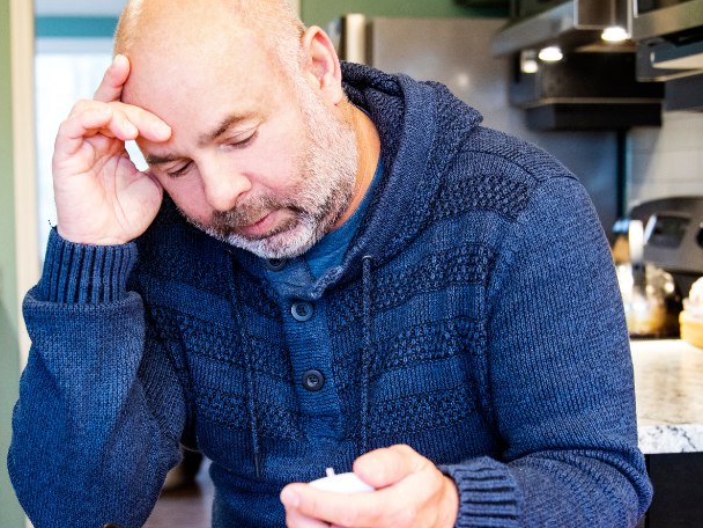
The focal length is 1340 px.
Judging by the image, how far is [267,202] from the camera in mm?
1384

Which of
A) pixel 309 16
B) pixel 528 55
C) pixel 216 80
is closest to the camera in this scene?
pixel 216 80

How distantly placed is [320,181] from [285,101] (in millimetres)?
98

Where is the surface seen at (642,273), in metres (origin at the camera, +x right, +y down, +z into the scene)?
(0.71, 0.02, 3.28)

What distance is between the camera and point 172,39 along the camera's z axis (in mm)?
1327

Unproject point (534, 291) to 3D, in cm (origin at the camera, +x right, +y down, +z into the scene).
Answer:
(19, 3, 139)

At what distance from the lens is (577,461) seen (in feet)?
4.21

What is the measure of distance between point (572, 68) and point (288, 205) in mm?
2353

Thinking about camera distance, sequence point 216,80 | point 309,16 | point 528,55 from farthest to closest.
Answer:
point 309,16
point 528,55
point 216,80

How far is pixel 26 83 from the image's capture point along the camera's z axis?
4.30 m

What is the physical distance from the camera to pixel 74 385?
4.43 feet

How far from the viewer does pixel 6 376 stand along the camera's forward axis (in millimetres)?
4381

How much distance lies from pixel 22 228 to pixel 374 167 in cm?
297

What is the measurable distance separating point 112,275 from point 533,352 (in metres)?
0.44

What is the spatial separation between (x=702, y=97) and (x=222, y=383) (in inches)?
57.0

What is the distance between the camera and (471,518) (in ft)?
3.70

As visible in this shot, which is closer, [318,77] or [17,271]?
[318,77]

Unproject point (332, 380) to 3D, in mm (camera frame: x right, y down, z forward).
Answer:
(-21, 128, 1472)

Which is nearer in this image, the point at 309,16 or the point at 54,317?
the point at 54,317

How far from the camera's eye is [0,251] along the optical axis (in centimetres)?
434

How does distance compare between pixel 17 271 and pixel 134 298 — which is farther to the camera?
pixel 17 271

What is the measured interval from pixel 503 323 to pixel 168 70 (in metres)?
0.43

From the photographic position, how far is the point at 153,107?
1.35 m
